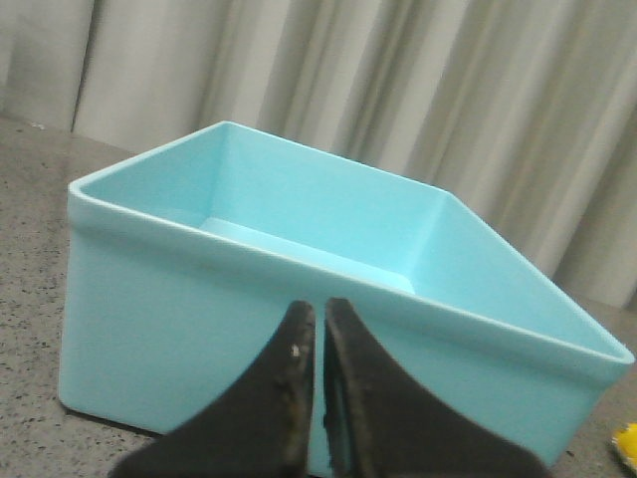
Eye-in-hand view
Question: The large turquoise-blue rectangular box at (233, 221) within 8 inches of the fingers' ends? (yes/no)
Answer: No.

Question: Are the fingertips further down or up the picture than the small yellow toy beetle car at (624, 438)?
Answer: In the picture, the fingertips appear further up.

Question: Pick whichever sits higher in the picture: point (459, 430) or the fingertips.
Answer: The fingertips are higher in the picture.

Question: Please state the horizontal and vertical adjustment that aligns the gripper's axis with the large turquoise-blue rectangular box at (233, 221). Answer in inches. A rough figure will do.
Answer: The alignment correction needed for the large turquoise-blue rectangular box at (233, 221) in the gripper frame is 3 inches to the left and 4 inches down.

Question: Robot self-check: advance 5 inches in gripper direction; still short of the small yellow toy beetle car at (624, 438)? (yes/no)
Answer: Yes.

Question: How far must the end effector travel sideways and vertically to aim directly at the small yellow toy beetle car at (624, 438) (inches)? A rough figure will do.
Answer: Adjust 8 inches to the right and 7 inches down.

